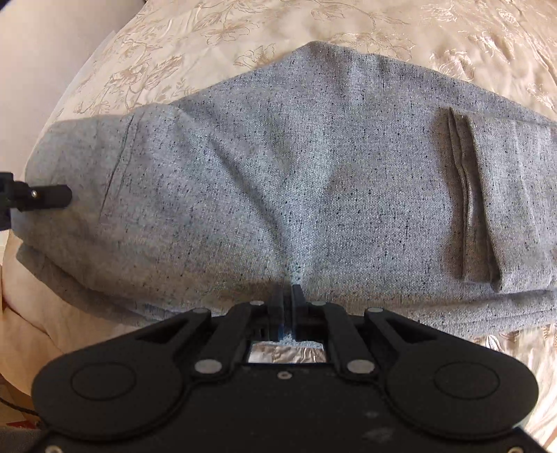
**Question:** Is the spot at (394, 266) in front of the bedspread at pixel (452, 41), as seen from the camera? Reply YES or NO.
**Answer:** YES

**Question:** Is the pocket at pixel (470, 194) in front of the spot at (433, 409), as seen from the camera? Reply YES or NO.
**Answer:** NO

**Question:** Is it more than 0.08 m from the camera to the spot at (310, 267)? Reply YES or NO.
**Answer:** YES

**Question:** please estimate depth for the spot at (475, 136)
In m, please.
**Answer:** About 0.153 m from the camera.

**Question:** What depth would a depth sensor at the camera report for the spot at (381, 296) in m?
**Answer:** Somewhere near 0.149 m.

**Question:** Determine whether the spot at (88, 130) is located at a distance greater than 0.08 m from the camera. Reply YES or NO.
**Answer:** YES

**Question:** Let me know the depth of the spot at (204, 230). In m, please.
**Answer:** 0.160 m from the camera.

